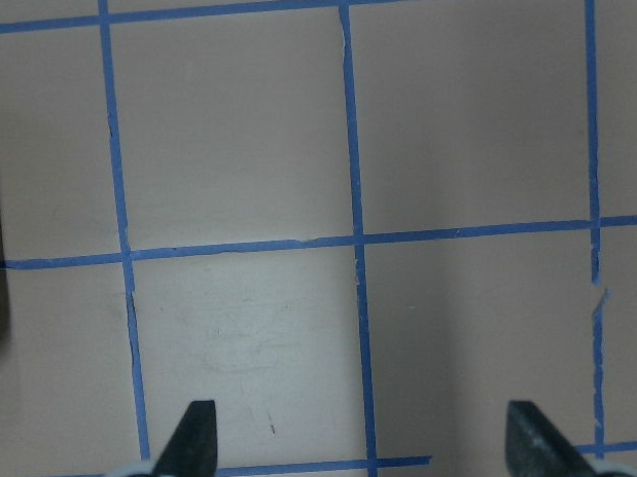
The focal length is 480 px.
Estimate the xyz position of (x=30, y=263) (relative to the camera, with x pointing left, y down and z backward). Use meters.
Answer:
(0.294, 0.026, -0.488)

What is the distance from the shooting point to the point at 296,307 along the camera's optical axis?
1.604 ft

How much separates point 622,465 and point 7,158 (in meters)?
0.712

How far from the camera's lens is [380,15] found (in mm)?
465

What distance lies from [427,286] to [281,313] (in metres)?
0.152

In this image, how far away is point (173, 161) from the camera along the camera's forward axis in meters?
0.478

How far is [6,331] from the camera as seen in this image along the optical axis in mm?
493

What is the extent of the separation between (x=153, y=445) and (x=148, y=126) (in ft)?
1.085

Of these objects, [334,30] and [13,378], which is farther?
[13,378]

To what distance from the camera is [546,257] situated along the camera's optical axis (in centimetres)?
48.3

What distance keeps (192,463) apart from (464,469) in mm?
463

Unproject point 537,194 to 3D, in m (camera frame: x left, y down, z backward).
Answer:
(-0.221, -0.044, -0.478)

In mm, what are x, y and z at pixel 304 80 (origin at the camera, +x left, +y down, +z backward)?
(14, -156, -471)

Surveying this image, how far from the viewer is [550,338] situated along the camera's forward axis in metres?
0.489

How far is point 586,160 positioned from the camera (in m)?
0.475

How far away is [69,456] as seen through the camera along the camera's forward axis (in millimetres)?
503

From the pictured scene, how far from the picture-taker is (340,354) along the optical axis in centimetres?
49.2

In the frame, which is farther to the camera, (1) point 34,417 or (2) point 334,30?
(1) point 34,417

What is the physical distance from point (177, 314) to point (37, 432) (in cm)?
19.8

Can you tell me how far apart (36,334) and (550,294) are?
531mm
